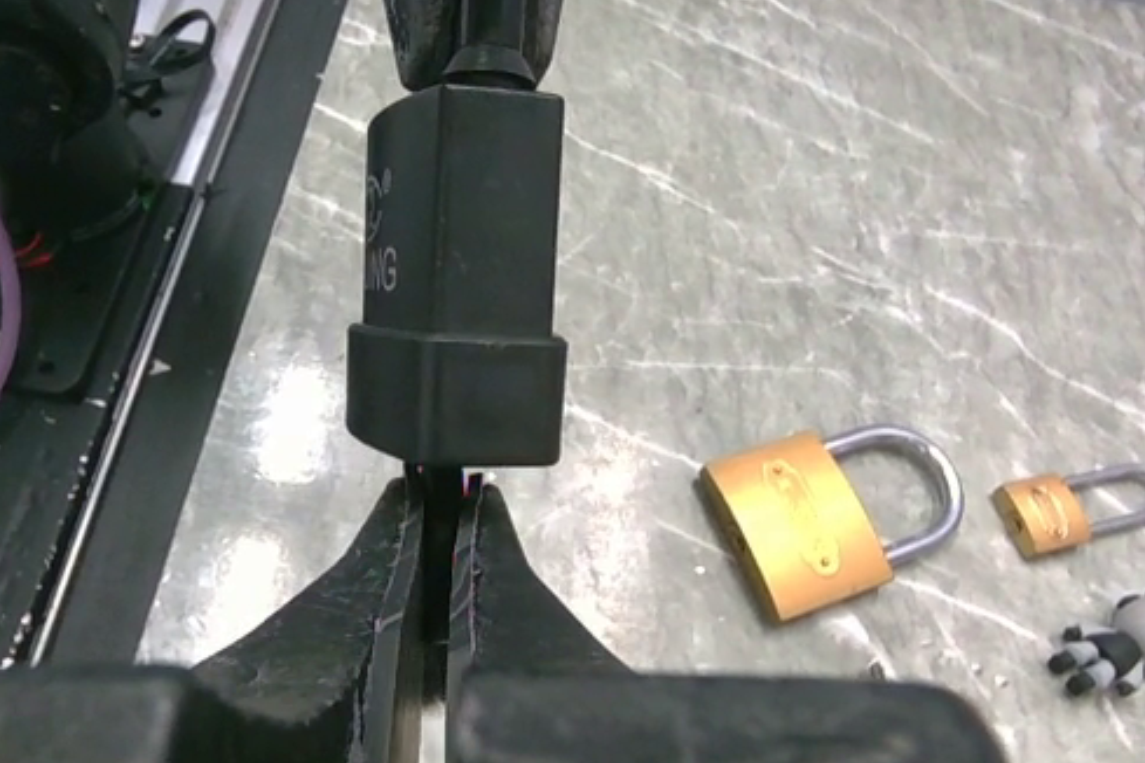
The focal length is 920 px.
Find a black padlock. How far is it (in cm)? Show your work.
Pixel: (453, 349)
Edge pixels: (456, 85), (456, 464)
Size in the image = 464 - 85 = 379 px
Actual size ≈ 4.7 cm
Distance = focal length × actual size / size in the image = 920 × 4.7 / 379 = 11.4 cm
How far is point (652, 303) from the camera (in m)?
0.415
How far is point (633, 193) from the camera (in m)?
0.443
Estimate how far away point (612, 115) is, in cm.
46.5
